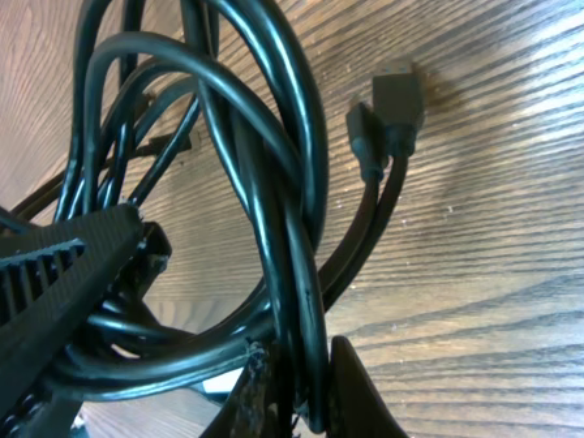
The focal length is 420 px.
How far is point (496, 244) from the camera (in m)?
0.154
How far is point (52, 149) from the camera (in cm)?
43.3
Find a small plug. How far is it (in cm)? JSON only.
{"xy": [396, 87], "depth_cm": 14.3}
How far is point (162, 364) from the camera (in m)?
0.107
